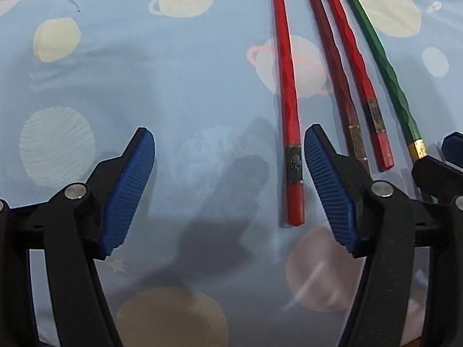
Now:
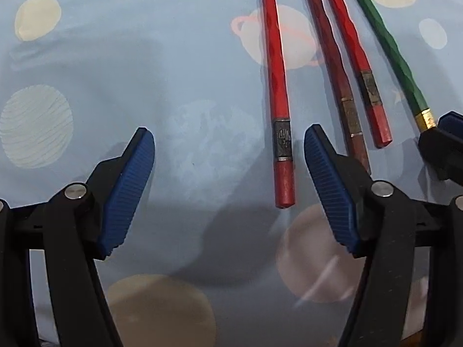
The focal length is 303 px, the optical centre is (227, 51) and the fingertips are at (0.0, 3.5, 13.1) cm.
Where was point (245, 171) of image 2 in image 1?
[259, 194]
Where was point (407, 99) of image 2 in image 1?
[402, 130]
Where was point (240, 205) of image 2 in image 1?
[252, 223]
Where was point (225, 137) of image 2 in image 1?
[241, 162]
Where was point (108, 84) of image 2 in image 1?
[129, 109]
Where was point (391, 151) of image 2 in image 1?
[392, 175]
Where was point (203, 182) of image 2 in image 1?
[220, 203]
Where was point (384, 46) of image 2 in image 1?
[384, 78]
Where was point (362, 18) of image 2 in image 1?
[368, 49]
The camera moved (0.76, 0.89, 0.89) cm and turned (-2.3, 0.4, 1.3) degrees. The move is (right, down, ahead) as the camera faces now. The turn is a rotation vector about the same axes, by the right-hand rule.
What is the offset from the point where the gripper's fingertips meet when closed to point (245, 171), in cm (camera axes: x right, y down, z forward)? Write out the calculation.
Match in image 1: (259, 194)
Lens distortion: too large to triangulate
Estimated depth ≈ 12.5 cm
Right of the camera ≈ 0.8 cm
Down from the camera ≈ 5.3 cm
From the fingertips = (right, down, depth) - fingertips = (0.8, 5.3, 12.5) - (0.0, 3.5, 13.1) = (0.8, 1.8, -0.6) cm
Between the fingers? maybe
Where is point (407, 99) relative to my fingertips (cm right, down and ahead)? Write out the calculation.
Match in image 1: (402, 130)
Lens distortion: too large to triangulate
Estimated depth ≈ 14.3 cm
Right of the camera ≈ 9.8 cm
Down from the camera ≈ 2.6 cm
From the fingertips = (right, down, depth) - fingertips = (9.8, 2.6, 14.3) - (0.0, 3.5, 13.1) = (9.8, -0.9, 1.2) cm
Between the fingers? no
